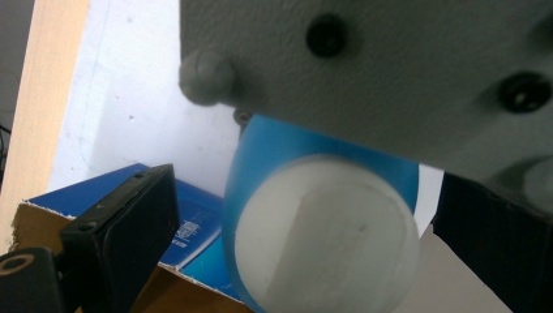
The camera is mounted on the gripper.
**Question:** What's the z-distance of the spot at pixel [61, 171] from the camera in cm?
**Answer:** roughly 40.6 centimeters

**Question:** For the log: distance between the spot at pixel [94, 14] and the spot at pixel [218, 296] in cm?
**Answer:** roughly 38.2 centimeters

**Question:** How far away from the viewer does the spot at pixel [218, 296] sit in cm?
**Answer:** roughly 33.8 centimeters

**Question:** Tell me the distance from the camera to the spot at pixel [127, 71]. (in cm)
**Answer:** roughly 36.4 centimeters

